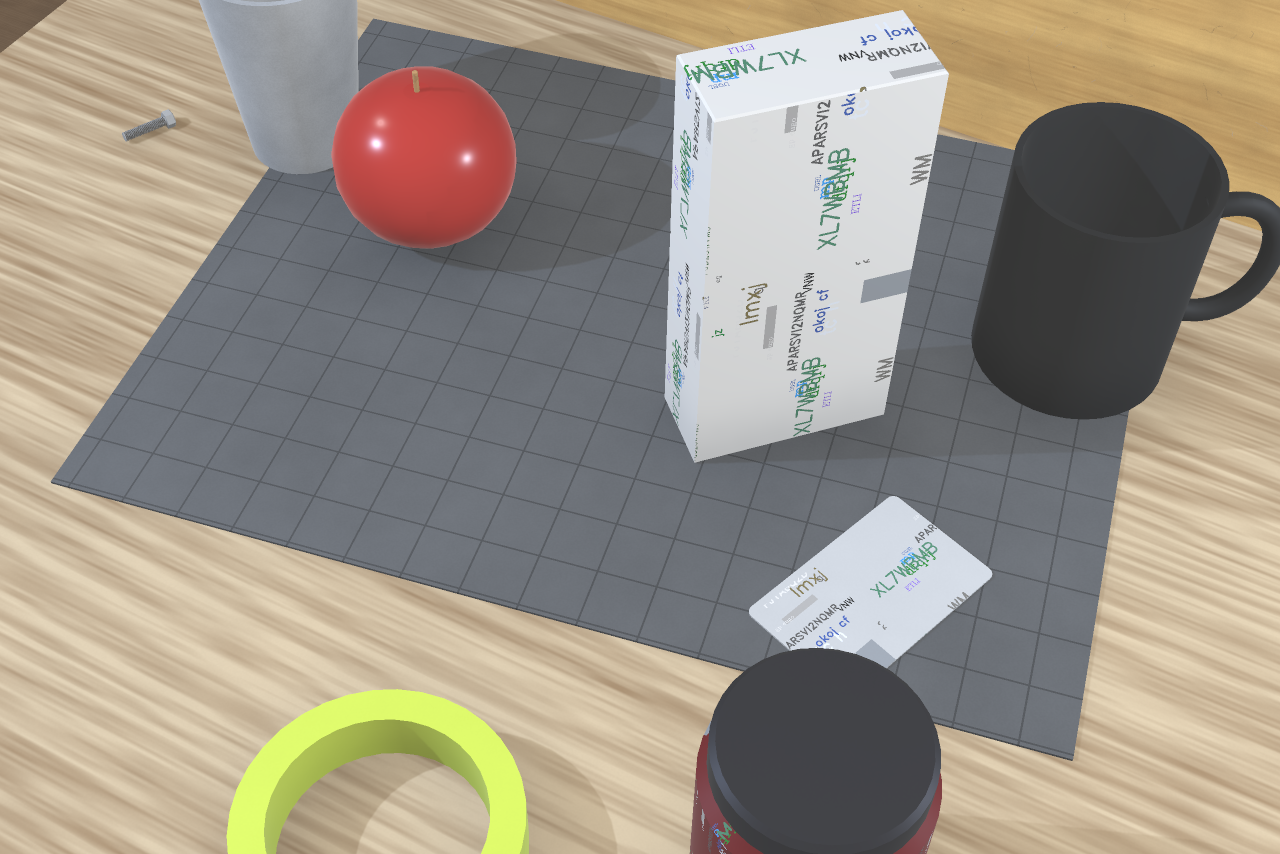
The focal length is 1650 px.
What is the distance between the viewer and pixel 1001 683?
2.033 ft

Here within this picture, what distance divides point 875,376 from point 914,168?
112 mm

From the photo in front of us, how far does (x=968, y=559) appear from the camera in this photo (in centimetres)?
65.5

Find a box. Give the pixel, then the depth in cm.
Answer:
(795,227), 59.9 cm

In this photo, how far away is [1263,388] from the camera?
2.359 ft

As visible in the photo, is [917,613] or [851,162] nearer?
[851,162]

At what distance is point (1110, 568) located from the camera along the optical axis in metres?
0.656

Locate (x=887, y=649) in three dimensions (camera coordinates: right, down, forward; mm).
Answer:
(94, 85, 628)

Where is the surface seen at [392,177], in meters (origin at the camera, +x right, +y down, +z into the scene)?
(-0.107, -0.108, 0.713)

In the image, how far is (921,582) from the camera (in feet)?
2.126

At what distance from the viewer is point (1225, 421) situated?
27.81 inches

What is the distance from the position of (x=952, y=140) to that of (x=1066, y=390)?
184 millimetres

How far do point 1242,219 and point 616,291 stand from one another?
1.877 ft

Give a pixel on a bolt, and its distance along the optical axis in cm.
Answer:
[151, 125], 81.7 cm

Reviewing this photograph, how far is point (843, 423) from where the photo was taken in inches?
27.54

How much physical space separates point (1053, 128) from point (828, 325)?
0.432 feet

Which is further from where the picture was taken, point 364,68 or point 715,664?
point 364,68

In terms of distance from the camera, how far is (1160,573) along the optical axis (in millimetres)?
655

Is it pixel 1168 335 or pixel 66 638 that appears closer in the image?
pixel 66 638
